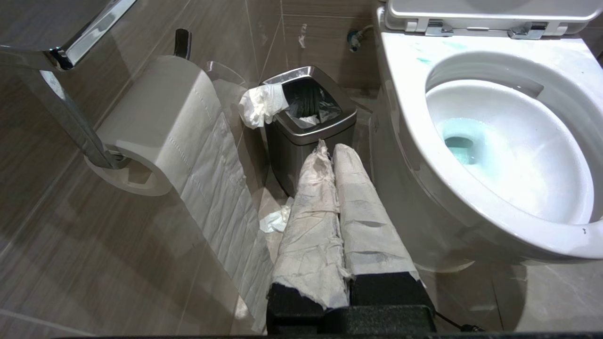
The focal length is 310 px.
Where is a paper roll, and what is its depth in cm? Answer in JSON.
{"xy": [155, 127], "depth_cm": 21.8}
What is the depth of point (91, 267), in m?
0.281
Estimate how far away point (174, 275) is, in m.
0.440
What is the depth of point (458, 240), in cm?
47.4
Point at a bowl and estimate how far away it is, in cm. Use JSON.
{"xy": [494, 141], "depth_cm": 65.5}
